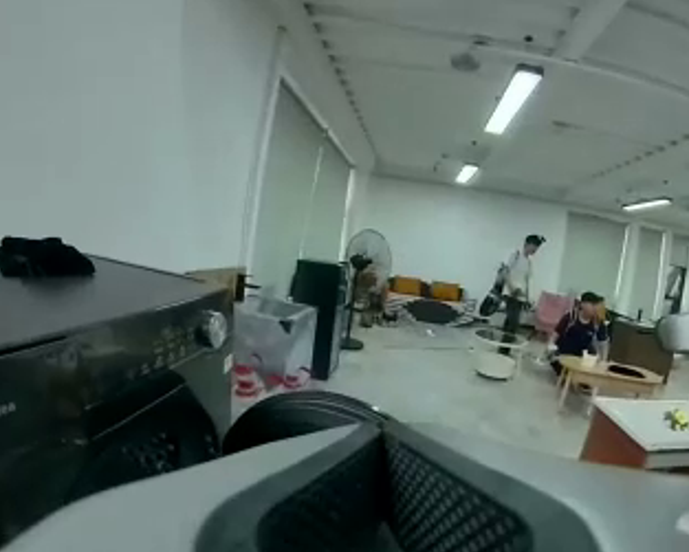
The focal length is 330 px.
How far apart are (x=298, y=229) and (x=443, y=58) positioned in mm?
2253

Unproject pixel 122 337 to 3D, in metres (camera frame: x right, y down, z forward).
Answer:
(-0.279, 0.078, 0.377)

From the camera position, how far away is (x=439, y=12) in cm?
183.1

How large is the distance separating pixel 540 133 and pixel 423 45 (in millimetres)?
1971

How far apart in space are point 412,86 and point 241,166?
2066 millimetres

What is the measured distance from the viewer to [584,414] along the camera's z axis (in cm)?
250.4

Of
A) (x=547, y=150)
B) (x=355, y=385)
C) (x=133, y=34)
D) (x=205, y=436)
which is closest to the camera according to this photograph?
(x=205, y=436)

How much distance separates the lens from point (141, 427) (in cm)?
40.3

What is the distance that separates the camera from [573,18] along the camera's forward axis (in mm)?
1480

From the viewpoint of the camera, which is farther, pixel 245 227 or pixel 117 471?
pixel 245 227

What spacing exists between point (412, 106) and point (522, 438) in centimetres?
349.4

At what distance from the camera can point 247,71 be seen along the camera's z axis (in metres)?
1.814

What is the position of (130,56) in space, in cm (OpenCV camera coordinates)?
(-83.1, -82.8, 101.6)

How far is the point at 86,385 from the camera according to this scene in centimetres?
32.0

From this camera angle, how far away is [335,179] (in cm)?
483.6

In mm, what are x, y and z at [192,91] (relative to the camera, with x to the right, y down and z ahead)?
(-743, -880, 1407)

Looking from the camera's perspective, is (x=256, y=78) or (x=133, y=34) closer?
(x=133, y=34)

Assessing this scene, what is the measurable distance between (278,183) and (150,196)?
1702 millimetres

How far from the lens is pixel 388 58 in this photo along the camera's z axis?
257.1 cm

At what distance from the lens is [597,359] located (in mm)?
2573

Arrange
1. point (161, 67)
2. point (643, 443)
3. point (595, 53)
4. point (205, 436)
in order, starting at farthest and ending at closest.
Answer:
point (595, 53) → point (161, 67) → point (643, 443) → point (205, 436)

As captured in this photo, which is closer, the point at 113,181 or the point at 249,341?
the point at 113,181

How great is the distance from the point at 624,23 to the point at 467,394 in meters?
3.209
